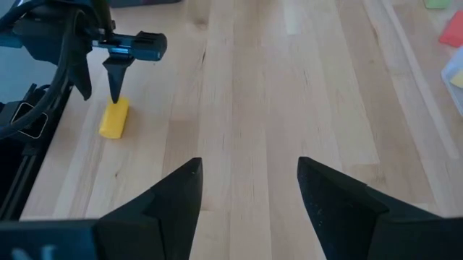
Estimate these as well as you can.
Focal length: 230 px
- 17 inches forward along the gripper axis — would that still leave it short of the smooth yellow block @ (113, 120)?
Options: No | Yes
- No
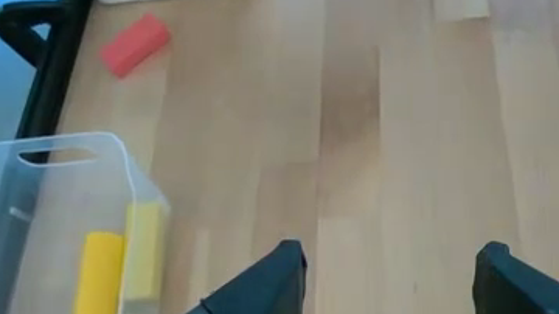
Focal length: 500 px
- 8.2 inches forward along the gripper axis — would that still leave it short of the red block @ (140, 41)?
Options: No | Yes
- Yes
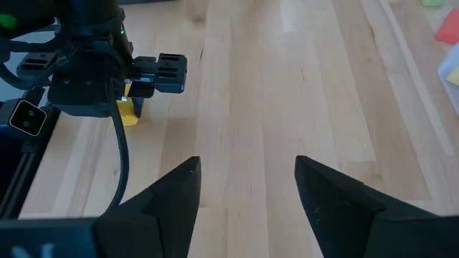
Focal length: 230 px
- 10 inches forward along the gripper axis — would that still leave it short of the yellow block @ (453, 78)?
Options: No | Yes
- No
